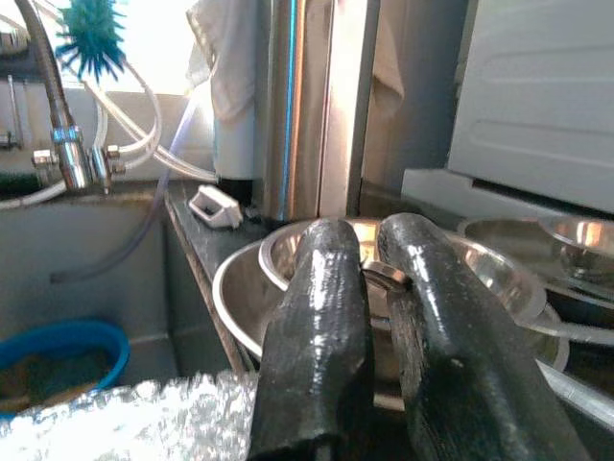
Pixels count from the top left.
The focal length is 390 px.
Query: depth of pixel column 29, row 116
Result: 469 millimeters
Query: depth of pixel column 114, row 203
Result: 492 millimeters
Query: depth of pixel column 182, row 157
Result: 533 millimeters
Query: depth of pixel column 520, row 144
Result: 472 millimeters
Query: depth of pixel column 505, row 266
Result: 216 millimeters
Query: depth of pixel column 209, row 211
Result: 418 millimeters
